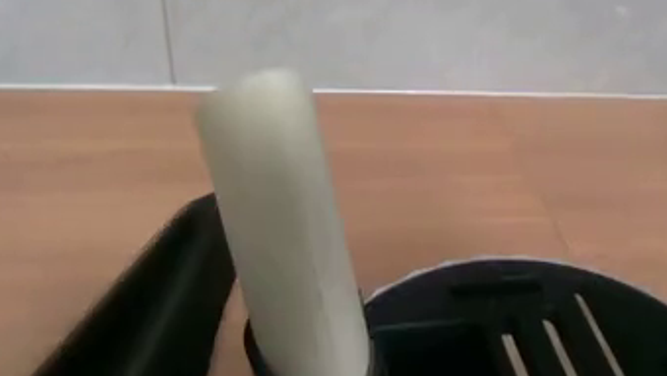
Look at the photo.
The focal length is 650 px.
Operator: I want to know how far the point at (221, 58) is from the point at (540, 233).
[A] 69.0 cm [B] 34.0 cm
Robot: B
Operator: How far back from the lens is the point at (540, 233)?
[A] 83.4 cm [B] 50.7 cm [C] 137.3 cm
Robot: B
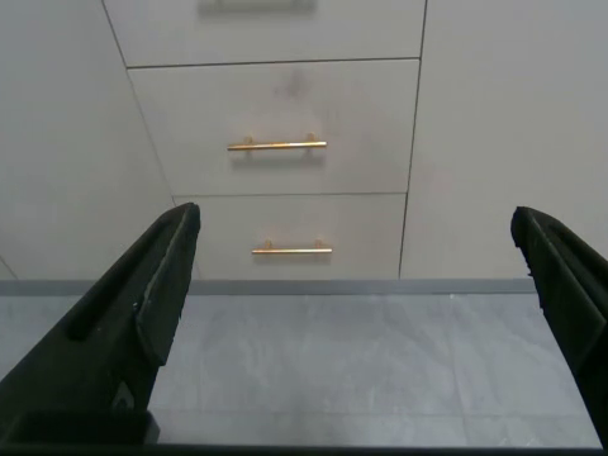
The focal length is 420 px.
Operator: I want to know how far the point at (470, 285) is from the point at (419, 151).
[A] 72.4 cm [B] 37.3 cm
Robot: B
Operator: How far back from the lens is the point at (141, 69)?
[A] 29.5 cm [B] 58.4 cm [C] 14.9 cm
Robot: B
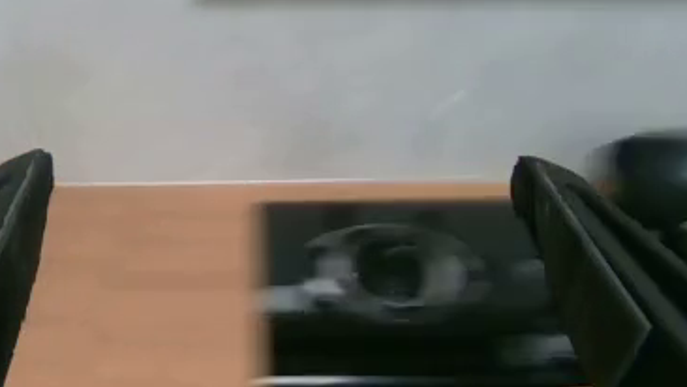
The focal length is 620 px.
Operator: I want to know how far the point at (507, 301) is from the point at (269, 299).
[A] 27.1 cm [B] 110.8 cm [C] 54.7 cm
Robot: A
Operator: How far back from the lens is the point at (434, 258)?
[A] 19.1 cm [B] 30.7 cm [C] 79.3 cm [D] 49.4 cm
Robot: C
